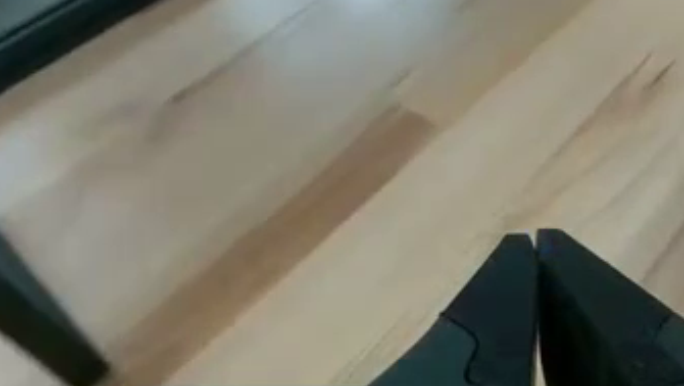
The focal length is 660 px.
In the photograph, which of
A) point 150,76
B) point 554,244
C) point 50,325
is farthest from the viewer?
point 150,76

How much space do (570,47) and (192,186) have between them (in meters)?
0.170

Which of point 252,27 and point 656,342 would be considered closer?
point 656,342

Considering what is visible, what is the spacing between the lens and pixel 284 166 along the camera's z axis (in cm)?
27.9

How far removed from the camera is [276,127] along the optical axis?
0.297 meters

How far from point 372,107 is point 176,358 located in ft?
0.409

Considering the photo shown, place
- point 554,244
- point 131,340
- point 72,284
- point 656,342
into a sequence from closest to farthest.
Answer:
point 656,342 → point 554,244 → point 131,340 → point 72,284

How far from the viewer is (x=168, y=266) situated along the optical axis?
0.261m

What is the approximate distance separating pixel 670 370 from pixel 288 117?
25.2 centimetres

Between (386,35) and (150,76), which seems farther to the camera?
(150,76)

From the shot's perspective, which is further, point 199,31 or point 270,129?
point 199,31

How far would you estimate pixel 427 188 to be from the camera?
246 millimetres

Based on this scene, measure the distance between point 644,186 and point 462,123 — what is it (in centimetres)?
7.8

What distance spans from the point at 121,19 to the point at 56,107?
75 mm

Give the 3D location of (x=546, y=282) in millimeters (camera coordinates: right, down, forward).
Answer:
(27, 12, 84)

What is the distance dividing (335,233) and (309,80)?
9.7 centimetres

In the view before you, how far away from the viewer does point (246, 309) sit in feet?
0.775

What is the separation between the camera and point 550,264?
89mm

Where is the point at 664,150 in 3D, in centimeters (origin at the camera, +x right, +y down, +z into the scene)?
(11.6, -1.5, 22.2)

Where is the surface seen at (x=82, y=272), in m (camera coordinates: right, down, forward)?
(-0.095, 0.029, 0.274)

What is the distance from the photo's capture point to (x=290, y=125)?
29.6 centimetres

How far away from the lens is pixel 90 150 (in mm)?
328

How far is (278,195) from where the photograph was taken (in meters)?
0.269
